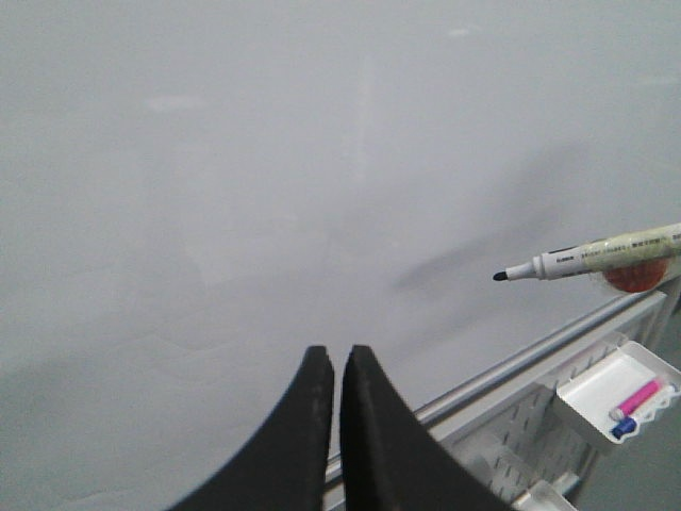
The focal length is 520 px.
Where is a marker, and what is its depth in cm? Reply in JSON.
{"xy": [630, 249], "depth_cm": 25.3}
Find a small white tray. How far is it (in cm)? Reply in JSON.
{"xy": [585, 399], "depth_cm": 64.6}
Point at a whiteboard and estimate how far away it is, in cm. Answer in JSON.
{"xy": [245, 183], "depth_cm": 22.6}
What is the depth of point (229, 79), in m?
0.202
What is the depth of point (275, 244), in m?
0.251
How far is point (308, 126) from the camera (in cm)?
23.2
